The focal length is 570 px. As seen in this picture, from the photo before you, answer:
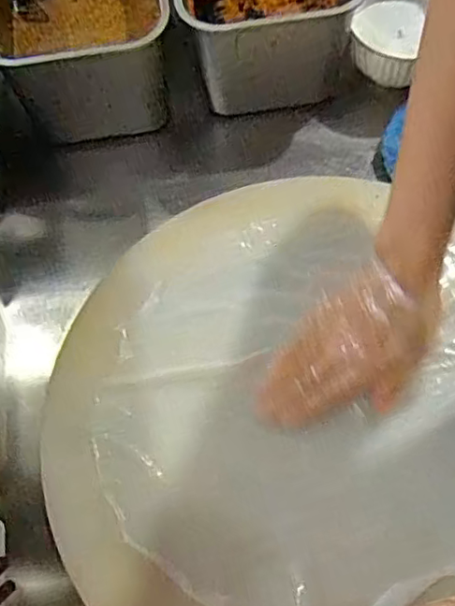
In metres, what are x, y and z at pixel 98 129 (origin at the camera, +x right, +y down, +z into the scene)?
(-0.122, -0.160, 0.584)

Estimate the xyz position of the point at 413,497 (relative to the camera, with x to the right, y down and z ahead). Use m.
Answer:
(0.147, 0.153, 0.423)

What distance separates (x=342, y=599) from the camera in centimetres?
39.0

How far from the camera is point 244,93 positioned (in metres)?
0.579

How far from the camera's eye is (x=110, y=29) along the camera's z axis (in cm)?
59.2

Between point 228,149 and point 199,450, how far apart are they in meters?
0.313

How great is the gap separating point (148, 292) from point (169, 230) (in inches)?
2.42

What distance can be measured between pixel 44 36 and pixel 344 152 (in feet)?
0.993

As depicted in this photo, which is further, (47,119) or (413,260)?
(47,119)

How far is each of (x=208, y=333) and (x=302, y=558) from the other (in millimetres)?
205

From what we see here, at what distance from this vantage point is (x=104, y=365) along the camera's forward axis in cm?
49.1

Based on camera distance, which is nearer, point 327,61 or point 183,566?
point 183,566

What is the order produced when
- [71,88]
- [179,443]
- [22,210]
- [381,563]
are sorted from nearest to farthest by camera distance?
[381,563], [179,443], [71,88], [22,210]

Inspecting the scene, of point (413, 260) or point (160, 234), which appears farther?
point (160, 234)

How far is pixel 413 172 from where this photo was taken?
0.410m

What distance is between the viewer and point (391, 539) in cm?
40.9

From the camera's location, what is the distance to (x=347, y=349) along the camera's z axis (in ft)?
1.471

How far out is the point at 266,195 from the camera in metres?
0.548

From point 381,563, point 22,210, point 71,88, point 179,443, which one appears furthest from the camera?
point 22,210

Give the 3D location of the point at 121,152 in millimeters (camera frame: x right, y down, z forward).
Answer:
(-106, -145, 609)

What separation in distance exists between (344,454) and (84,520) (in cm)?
22.1

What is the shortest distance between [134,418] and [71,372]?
2.89 inches

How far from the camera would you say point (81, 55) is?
495mm
